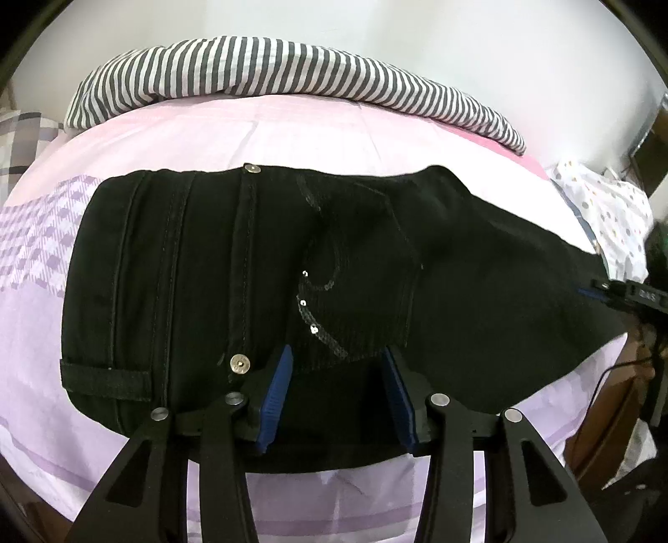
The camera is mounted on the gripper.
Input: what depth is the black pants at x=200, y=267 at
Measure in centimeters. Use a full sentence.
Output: The photo places the black pants at x=200, y=267 at a depth of 11.2 centimetres.
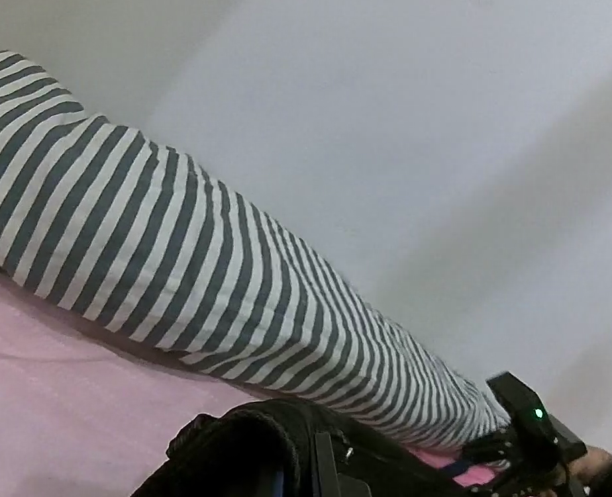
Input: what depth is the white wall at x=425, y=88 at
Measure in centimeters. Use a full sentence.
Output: The photo places the white wall at x=425, y=88 at a depth of 39.1 centimetres.
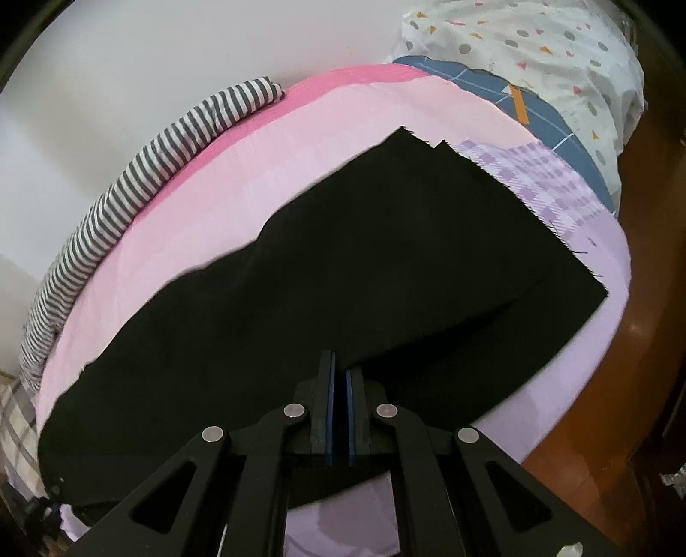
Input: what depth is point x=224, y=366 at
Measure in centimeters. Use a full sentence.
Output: The photo places point x=224, y=366 at a depth of 15.8 centimetres.
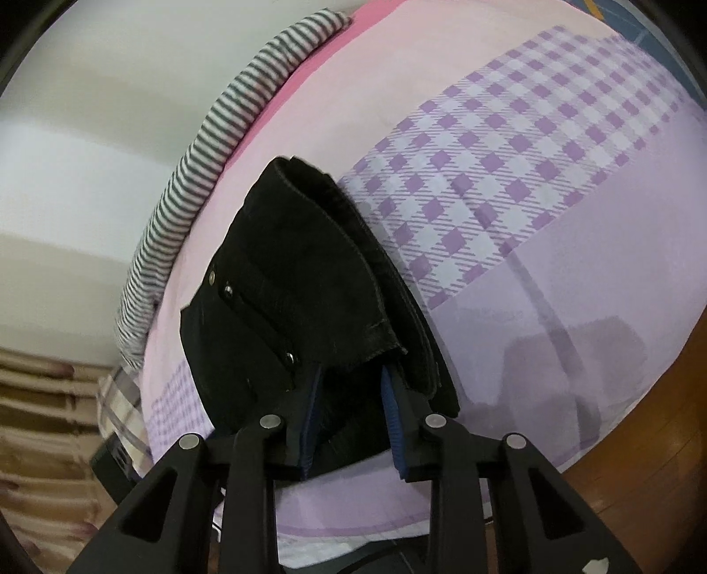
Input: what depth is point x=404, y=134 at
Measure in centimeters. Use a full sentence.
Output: The photo places point x=404, y=134 at a depth of 18.1 centimetres.
